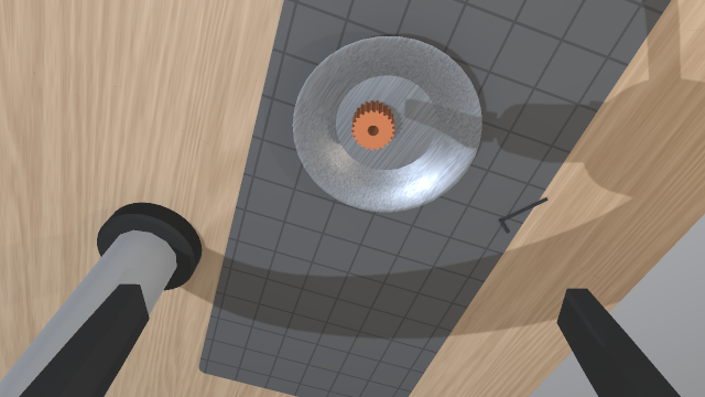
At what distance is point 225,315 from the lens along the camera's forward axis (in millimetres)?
477

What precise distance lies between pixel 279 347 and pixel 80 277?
217 mm

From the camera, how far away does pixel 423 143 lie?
357mm

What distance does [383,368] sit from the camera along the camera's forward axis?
1.667 ft

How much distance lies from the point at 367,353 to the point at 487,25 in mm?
352

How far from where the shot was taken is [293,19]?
1.039 ft

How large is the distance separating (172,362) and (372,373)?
0.233 metres

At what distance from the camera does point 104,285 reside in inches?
13.27

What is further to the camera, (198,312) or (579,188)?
(198,312)

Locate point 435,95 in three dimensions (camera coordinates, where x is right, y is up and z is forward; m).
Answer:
(0.061, 0.076, 0.333)

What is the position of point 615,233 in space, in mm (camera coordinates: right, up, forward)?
(232, -31, 398)

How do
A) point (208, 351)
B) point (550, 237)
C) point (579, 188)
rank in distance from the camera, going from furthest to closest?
point (208, 351), point (550, 237), point (579, 188)

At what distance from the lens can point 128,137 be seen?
1.226 feet

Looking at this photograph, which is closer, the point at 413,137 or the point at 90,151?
the point at 413,137

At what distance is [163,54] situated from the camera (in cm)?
33.6

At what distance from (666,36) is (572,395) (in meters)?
1.469

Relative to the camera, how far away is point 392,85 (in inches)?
13.13

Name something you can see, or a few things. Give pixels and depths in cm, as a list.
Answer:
- plate (420, 117): 34.5 cm
- hex key (519, 212): 38.7 cm
- gear (372, 117): 32.5 cm
